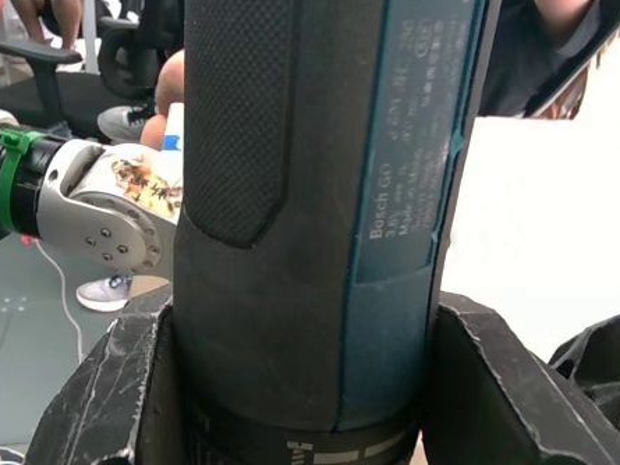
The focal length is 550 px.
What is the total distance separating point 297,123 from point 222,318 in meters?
0.026

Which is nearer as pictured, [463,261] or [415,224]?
[415,224]

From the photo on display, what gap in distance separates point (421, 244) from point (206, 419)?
38mm

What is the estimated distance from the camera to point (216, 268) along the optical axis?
0.215 feet

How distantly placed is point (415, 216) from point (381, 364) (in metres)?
0.019

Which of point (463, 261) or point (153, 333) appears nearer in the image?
point (153, 333)

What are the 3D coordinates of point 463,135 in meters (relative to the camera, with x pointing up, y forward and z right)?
(0.011, 0.064, 0.017)

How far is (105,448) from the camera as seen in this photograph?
0.056 m

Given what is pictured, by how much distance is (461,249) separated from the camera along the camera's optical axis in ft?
1.354

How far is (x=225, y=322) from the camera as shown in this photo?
0.221 ft

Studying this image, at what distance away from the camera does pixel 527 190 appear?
0.531m

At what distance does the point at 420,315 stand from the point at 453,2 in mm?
36

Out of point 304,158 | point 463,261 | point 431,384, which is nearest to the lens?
point 304,158

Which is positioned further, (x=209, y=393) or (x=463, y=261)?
(x=463, y=261)

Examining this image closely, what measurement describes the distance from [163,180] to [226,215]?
0.692 feet

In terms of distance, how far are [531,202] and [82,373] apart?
49.6 cm

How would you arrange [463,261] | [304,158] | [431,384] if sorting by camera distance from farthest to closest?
[463,261]
[431,384]
[304,158]

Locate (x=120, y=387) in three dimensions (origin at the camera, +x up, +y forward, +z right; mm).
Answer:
(-18, 62, -22)

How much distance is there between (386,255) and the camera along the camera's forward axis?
63mm

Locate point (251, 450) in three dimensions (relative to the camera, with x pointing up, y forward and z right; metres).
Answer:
(-0.030, 0.073, -0.008)

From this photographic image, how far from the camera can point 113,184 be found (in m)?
0.259

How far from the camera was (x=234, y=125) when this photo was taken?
0.197 ft

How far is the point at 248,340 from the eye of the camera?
2.62 inches
